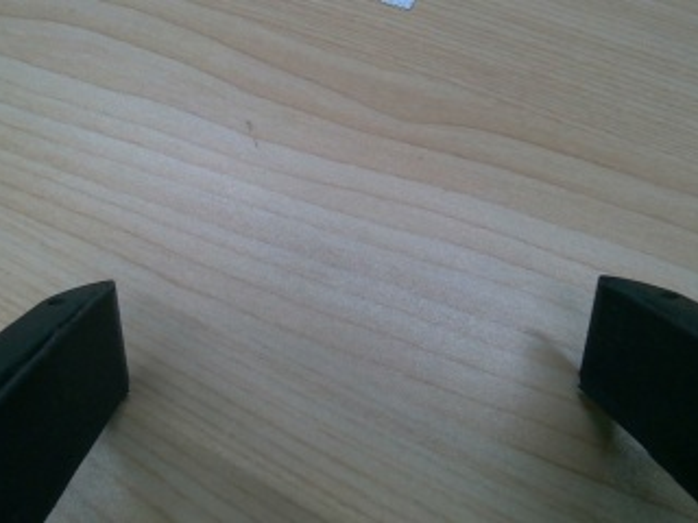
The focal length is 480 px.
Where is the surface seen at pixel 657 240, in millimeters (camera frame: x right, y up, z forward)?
(72, 5, 117)

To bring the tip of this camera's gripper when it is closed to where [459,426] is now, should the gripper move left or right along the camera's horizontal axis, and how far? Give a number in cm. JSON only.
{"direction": "right", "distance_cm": 2.1}

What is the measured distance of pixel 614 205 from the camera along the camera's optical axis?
4.74 inches

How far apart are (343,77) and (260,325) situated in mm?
76

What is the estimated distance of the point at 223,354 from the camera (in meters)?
0.097

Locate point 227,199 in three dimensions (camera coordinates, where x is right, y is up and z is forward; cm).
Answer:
(-3.0, 1.5, 11.4)

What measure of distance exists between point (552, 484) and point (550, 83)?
0.344ft

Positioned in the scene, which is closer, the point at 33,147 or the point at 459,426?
the point at 459,426

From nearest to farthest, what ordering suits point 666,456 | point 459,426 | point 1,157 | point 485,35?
point 666,456 → point 459,426 → point 1,157 → point 485,35

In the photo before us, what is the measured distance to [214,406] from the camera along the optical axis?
92 mm

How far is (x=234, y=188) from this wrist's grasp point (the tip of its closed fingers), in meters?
0.038

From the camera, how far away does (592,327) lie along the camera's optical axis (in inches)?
3.35

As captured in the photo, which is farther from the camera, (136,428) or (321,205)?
(321,205)

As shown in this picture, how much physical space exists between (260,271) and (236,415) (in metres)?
0.031

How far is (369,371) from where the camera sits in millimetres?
98

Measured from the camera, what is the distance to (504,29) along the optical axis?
0.147 meters

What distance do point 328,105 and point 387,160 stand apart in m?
0.024

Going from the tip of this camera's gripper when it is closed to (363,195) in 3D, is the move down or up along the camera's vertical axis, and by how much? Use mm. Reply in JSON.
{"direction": "up", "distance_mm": 23}

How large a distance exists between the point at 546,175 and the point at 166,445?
108 mm

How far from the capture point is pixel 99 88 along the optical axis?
0.127 meters

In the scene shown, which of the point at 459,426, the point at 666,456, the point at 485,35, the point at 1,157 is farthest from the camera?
the point at 485,35

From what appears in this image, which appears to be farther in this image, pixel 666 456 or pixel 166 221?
pixel 166 221

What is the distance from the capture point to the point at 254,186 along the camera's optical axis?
116mm

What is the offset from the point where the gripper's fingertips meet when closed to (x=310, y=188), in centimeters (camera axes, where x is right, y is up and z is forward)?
(-1.0, 2.4, 0.4)

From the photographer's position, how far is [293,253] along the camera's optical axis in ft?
0.356

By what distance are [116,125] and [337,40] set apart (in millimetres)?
68

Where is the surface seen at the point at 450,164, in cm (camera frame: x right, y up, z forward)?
(2.5, 2.5, 12.3)
